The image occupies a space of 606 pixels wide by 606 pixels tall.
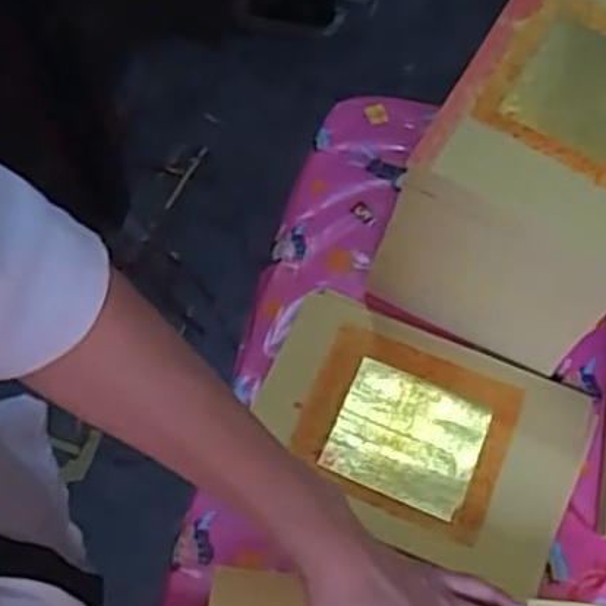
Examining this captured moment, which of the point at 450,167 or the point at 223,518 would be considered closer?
the point at 450,167

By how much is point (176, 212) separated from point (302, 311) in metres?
1.029

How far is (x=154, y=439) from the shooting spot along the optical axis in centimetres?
44.0

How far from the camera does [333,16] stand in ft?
5.958

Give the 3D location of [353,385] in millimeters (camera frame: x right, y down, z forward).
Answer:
(38, 62, 662)

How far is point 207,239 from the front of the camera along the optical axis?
1578 mm

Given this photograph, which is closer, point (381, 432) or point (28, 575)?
point (28, 575)

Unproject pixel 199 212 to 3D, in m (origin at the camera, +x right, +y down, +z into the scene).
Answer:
(-0.204, -0.179, 1.747)

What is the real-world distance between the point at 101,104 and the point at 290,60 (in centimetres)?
40.2

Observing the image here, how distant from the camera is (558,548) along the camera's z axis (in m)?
0.614

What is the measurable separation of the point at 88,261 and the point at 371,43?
5.018 feet

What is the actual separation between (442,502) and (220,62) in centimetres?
136.9

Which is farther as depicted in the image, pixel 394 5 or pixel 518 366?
pixel 394 5

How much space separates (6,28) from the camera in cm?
156.7

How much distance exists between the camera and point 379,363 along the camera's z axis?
0.668 metres

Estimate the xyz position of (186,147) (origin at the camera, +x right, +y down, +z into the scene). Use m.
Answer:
(-0.222, -0.298, 1.679)

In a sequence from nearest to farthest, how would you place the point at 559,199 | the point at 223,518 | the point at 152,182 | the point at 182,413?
the point at 182,413, the point at 559,199, the point at 223,518, the point at 152,182

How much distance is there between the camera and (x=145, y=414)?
1.407ft

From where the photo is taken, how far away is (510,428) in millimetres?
647

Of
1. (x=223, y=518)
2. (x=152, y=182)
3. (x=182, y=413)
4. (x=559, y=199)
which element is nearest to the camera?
(x=182, y=413)

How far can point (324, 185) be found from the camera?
759 mm

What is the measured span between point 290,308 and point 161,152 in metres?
1.043

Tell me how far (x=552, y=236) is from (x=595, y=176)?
0.050 meters
